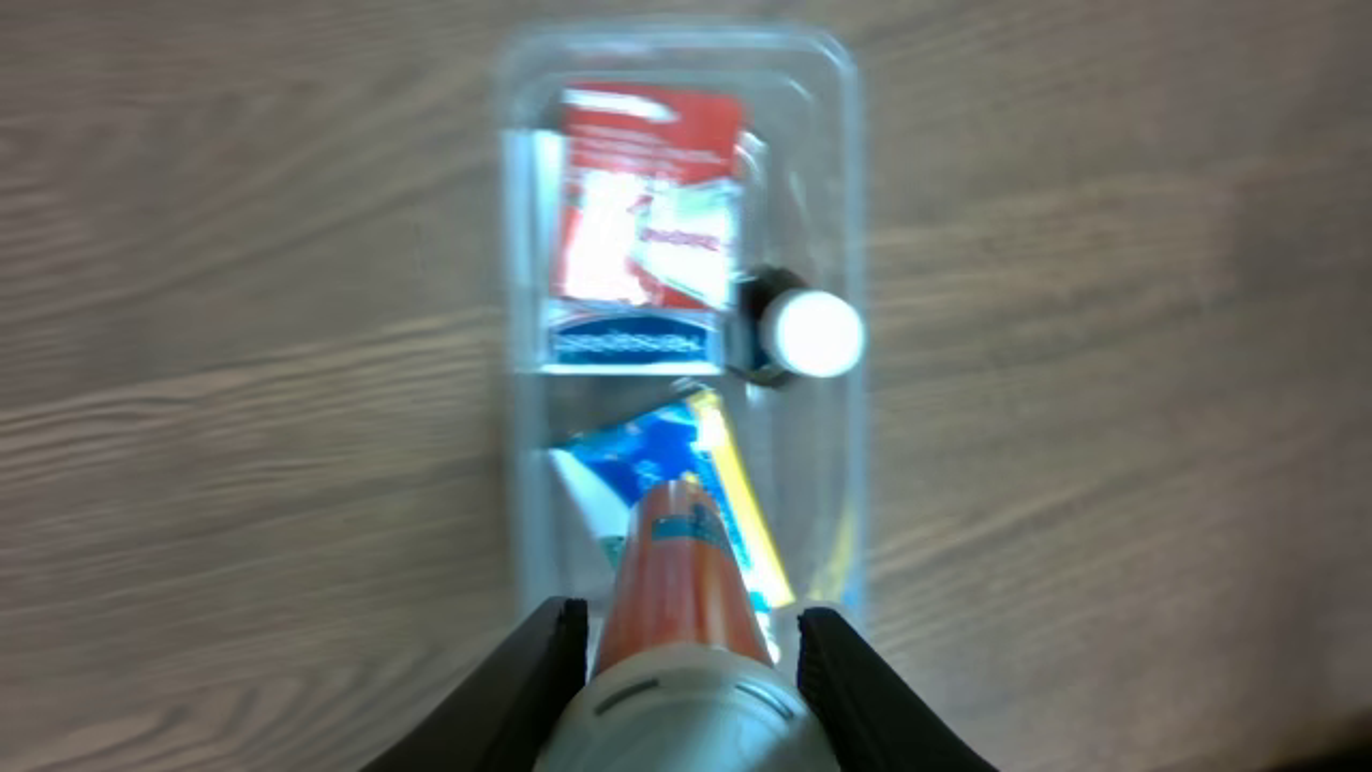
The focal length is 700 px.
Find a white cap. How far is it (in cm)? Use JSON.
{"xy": [811, 322], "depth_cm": 24.7}
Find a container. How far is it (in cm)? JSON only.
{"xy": [783, 67], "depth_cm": 35.0}
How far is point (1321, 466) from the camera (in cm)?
40.8
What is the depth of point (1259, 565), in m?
0.411
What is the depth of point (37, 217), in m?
0.319
